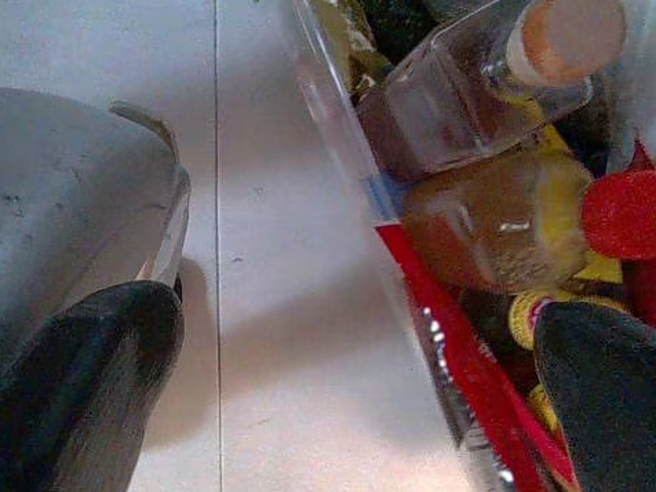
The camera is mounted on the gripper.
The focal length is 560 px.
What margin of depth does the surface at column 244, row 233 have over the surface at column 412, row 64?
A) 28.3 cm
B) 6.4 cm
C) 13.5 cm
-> A) 28.3 cm
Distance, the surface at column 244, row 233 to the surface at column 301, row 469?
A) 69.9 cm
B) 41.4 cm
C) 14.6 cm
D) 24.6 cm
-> D) 24.6 cm
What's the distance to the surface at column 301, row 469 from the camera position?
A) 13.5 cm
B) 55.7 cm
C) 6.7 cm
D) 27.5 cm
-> B) 55.7 cm
